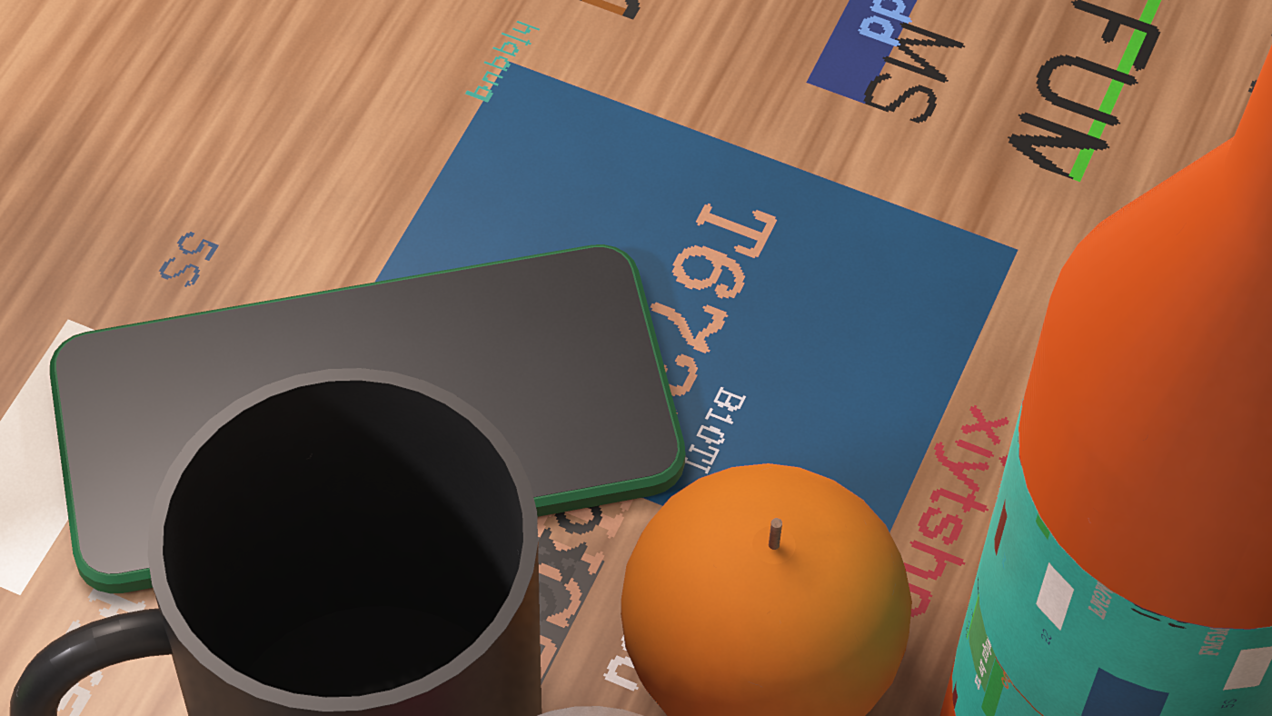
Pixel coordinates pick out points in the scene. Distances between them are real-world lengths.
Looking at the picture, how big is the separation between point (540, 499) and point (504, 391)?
32 millimetres

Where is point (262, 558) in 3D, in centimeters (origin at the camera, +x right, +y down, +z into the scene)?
(-8.5, 4.6, 63.8)

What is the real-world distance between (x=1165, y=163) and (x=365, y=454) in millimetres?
259

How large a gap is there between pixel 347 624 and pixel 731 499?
0.106m

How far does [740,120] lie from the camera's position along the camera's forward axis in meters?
0.764

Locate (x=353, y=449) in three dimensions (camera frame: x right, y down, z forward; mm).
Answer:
(-62, 20, 615)

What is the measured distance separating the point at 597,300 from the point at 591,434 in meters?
0.040

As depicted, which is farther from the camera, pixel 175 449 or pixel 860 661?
pixel 175 449

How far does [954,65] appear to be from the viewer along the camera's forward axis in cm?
77.5

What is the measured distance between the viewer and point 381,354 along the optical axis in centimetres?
71.2

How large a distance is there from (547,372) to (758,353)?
56 millimetres

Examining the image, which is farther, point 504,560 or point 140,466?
point 140,466

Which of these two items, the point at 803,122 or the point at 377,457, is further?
the point at 803,122

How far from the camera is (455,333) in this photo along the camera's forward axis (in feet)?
2.349

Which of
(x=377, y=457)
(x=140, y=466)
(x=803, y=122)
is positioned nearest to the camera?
(x=377, y=457)

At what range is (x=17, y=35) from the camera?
77.5 cm

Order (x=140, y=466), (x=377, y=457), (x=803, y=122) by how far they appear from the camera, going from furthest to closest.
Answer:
(x=803, y=122)
(x=140, y=466)
(x=377, y=457)

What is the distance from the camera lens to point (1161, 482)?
487mm

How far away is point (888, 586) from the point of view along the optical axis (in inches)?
24.87

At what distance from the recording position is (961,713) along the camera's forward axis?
620 millimetres

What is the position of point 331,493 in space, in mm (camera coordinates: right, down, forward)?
(-69, 31, 630)

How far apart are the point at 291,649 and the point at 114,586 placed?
4.7 centimetres

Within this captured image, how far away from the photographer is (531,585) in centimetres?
57.0
